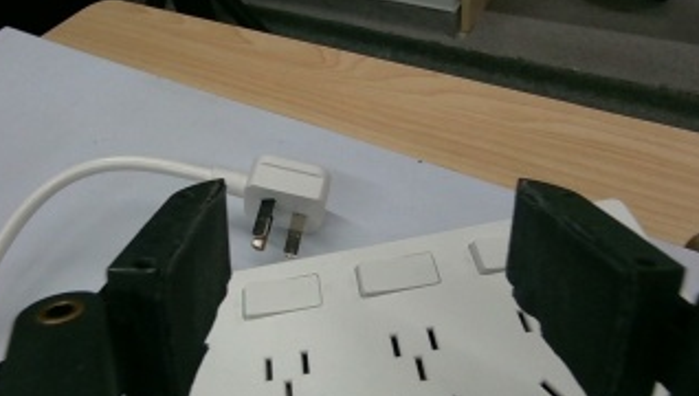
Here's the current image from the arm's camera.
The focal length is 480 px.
Now determine: the plug at (289,185) or the point at (154,205), which is farther from the camera? Reply in plain English. Of the plug at (289,185) and the point at (154,205), the one with the larger depth is the point at (154,205).
Compute the depth of the strip at (392,357) in camera coordinates. Give it in cm. Roughly is fine. Reply in plain English. The strip at (392,357) has a depth from the camera of 16 centimeters.
Can you estimate how far the plug at (289,185) is from the strip at (392,357), in cm? Roughly is fine. Reply in plain English. Measured in 3D, the distance from the strip at (392,357) to the plug at (289,185) is 8 centimeters.
What's the range from the camera to the point at (570,258), in cm? Roughly is fine. Reply in plain English. The camera sees the point at (570,258) at a depth of 8 centimeters.
Work out how far the point at (649,130) is from the camera's viewpoint. Give it in cm. Roughly is fine. Reply in plain English. The photo places the point at (649,130) at a depth of 27 centimeters.
How far is the point at (557,119) from where the picture was taken, in cm? Roughly is fine. Reply in plain English. The distance from the camera to the point at (557,119) is 29 centimeters.
Tell which is farther away: the point at (651,260) or the point at (161,64). Reply in plain English. When the point at (651,260) and the point at (161,64) are compared by camera distance, the farther is the point at (161,64).
Camera distance of the point at (625,84), in cm? Roughly is fine. Reply in plain English. The distance between the camera and the point at (625,84) comes out to 118 centimeters.
